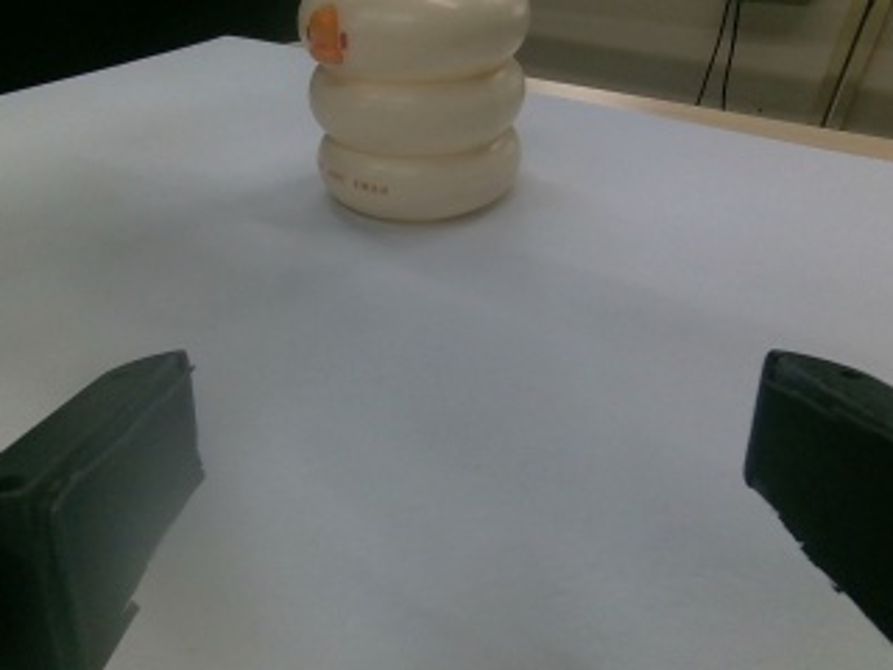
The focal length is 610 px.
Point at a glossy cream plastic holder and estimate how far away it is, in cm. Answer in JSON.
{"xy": [417, 90], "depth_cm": 25.1}
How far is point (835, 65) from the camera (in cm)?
122.0
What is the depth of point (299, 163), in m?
0.354
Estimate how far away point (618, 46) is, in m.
1.400
